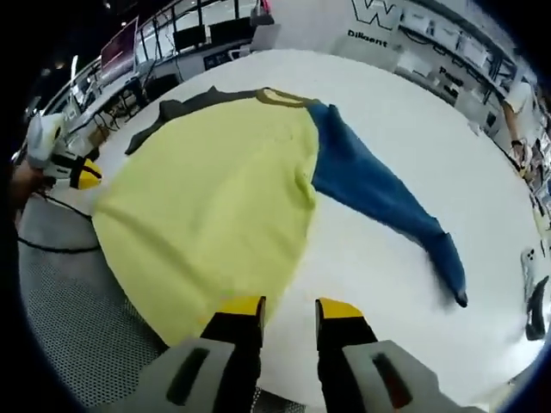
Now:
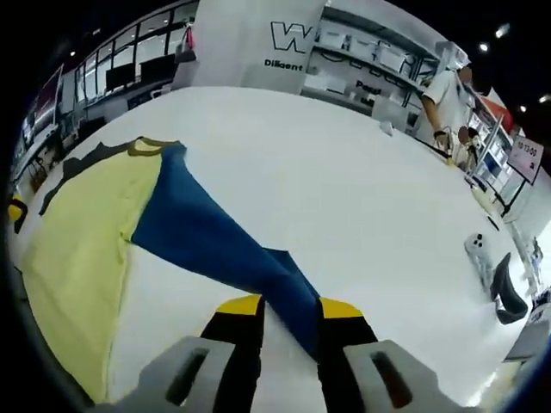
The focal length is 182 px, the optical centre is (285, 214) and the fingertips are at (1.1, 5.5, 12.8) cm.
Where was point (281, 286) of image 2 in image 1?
[440, 241]
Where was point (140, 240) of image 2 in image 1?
[323, 186]
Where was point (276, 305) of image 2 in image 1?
[435, 257]
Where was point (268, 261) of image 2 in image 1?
[431, 221]
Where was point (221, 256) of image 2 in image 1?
[399, 210]
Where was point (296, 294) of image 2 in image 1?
[448, 251]
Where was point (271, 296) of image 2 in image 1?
[432, 248]
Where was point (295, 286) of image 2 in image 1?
[448, 245]
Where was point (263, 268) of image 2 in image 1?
[429, 224]
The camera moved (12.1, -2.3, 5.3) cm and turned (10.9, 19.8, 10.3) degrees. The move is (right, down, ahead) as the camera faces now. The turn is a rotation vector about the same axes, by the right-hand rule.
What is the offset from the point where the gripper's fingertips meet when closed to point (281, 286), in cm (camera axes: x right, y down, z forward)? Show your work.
Match in image 1: (440, 241)
Lens distortion: too large to triangulate
Depth by eye: about 13.9 cm
Right of the camera: about -0.3 cm
Down from the camera: about 5.8 cm
From the fingertips = (right, down, depth) - fingertips = (-0.3, 5.8, 13.9) - (1.1, 5.5, 12.8) = (-1.4, 0.3, 1.1) cm
Between the fingers? maybe
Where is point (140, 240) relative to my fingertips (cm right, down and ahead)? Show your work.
Match in image 1: (323, 186)
Lens distortion: too large to triangulate
Depth by eye: about 15.0 cm
Right of the camera: about -15.7 cm
Down from the camera: about 2.8 cm
From the fingertips = (right, down, depth) - fingertips = (-15.7, 2.8, 15.0) - (1.1, 5.5, 12.8) = (-16.8, -2.7, 2.2) cm
Between the fingers? no
